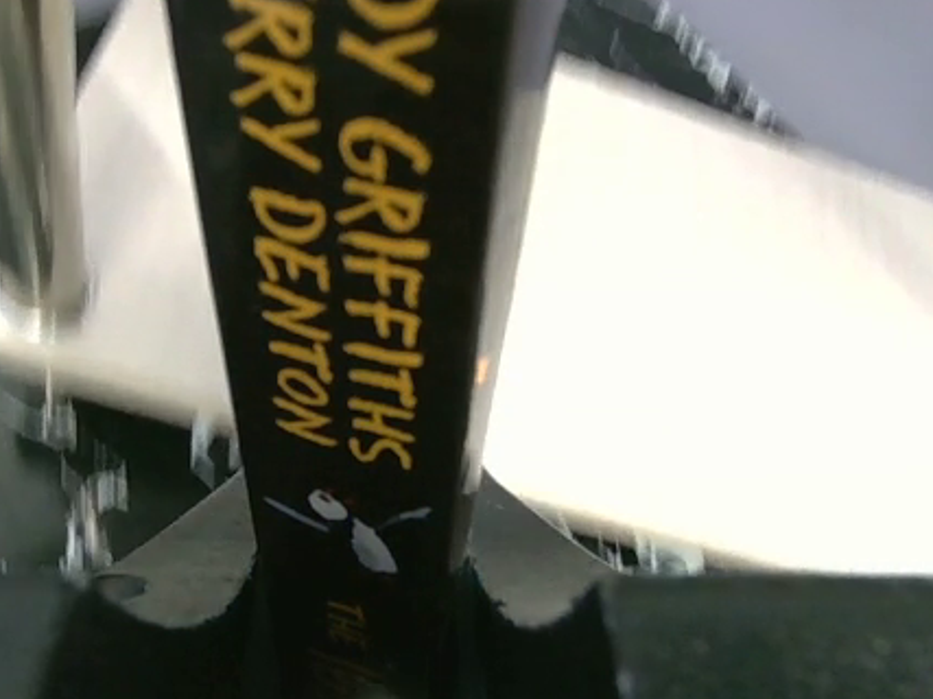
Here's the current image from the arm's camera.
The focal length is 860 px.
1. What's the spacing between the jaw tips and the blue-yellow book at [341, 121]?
Roughly 0.105 meters
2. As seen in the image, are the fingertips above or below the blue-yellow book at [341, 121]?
Below
